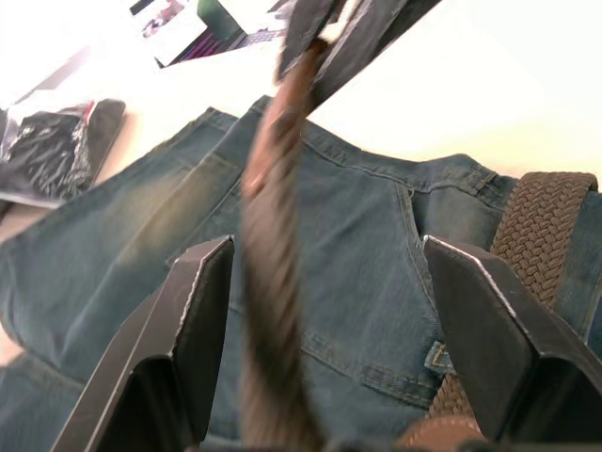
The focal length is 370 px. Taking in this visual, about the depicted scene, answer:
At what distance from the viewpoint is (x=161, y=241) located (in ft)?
0.94

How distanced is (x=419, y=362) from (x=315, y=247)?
0.10 meters

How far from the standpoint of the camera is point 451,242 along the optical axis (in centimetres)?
8.9

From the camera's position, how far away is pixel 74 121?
45.4 cm

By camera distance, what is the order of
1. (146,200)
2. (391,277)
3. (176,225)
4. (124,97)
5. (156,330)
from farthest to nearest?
1. (124,97)
2. (146,200)
3. (176,225)
4. (391,277)
5. (156,330)

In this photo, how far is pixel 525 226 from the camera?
0.18m

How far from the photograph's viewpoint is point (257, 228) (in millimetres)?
85

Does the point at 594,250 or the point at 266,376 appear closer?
the point at 266,376

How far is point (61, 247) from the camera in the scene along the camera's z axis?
353mm

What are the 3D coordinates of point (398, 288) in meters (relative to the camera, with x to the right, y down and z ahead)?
(0.056, 0.036, 0.209)

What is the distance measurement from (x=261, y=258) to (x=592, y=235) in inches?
7.19

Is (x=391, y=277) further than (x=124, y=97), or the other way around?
(x=124, y=97)

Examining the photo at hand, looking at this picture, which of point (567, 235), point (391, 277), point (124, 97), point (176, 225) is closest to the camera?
point (567, 235)

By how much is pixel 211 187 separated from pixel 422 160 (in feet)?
0.56

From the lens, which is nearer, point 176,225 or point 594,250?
point 594,250

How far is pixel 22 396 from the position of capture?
231mm

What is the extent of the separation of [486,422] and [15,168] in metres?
0.51

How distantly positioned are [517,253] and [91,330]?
260 mm

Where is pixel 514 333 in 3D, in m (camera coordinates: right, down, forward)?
(0.036, 0.018, 0.061)

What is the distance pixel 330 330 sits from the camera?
20.8 centimetres

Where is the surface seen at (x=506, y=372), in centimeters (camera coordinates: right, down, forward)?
(3.5, 2.5, 6.3)

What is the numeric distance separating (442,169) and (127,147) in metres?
0.40

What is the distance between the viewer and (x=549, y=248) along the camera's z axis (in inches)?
6.54
